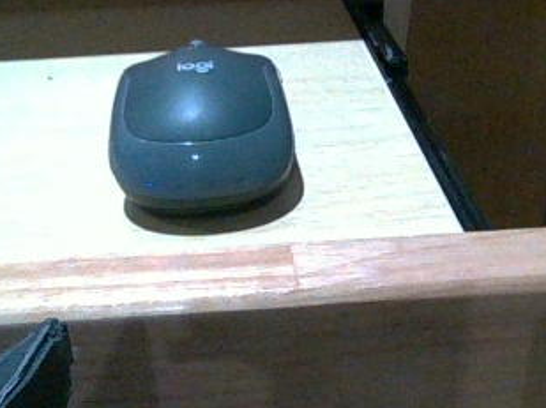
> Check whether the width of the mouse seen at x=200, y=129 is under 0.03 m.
No
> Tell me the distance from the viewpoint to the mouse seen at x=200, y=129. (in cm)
20.9
